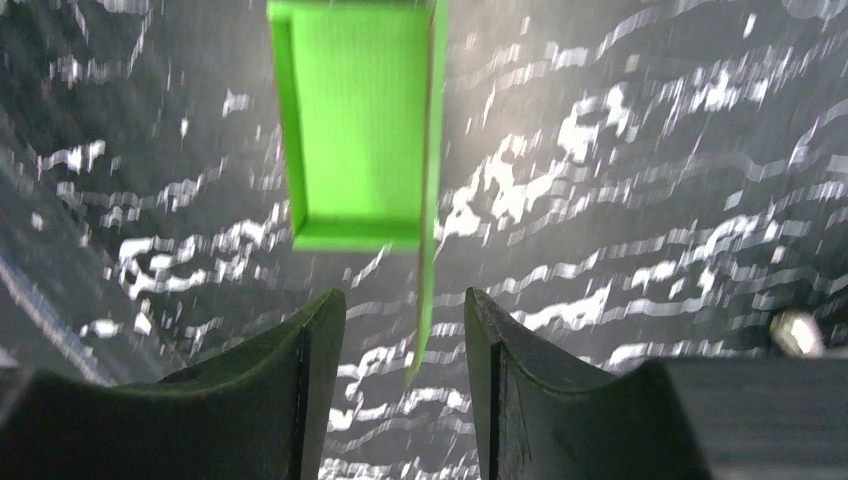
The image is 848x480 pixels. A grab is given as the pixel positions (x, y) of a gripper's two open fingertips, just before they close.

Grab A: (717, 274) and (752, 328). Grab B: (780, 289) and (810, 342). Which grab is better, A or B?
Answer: B

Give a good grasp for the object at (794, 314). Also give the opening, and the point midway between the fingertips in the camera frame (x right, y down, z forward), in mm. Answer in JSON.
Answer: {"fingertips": [[759, 331], [815, 311]], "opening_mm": 38, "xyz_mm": [262, 56, 311]}

